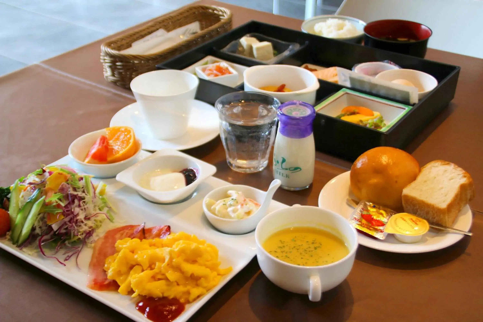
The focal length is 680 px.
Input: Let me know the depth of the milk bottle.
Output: 33.7 in
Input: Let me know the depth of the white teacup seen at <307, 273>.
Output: 26.8 in
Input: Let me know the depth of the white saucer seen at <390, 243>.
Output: 30.4 in
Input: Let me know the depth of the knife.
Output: 31.4 in
